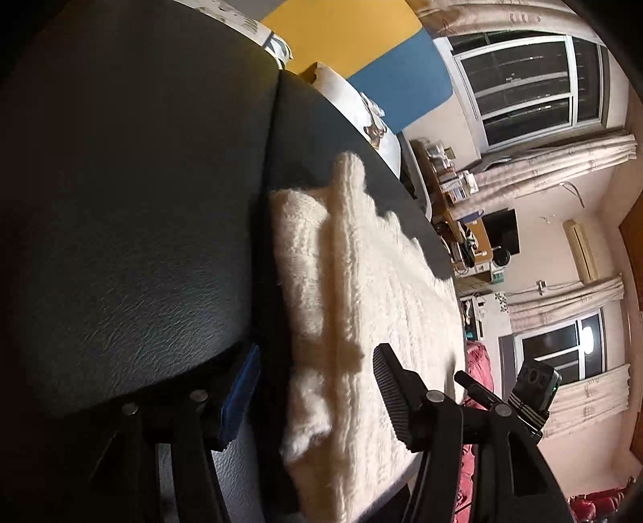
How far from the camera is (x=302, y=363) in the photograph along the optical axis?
0.398ft

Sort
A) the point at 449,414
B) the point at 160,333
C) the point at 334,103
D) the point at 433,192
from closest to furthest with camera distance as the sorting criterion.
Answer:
the point at 449,414
the point at 160,333
the point at 334,103
the point at 433,192

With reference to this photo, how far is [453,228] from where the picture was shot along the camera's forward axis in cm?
127.7

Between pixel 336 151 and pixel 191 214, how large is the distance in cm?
22.3

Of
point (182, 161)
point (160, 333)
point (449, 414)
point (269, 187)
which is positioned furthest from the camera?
point (269, 187)

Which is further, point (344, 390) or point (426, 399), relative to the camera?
point (344, 390)

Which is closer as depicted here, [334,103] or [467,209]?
[334,103]

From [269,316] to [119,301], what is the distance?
7.7cm

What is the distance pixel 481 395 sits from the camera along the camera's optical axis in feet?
0.755

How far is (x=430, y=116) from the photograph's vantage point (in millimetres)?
1097

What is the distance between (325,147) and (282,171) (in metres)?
0.101

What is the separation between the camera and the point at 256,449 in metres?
0.099

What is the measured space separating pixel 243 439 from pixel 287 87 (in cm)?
33.8

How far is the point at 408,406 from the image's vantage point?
74 millimetres

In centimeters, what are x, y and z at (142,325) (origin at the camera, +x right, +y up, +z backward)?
(-6.8, -1.8, -7.9)

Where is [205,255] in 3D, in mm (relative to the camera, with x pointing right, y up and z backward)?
(-53, 12, -112)

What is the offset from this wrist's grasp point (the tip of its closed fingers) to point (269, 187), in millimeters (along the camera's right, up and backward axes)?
(-32, 100, -33)

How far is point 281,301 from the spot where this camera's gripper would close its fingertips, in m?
0.030

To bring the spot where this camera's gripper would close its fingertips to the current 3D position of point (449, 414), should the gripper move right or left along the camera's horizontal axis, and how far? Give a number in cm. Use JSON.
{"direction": "right", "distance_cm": 4.3}

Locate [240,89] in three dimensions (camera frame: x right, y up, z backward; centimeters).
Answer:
(-6.7, 17.0, -16.6)

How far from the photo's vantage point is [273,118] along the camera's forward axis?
0.193m

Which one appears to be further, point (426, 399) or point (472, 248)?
point (472, 248)

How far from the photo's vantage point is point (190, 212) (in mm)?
110

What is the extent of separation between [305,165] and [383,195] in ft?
0.622

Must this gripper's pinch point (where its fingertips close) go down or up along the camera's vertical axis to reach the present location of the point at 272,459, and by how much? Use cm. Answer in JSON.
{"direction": "down", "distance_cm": 5.8}

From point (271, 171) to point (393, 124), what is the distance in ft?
3.264

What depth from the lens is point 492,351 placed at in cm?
235.8
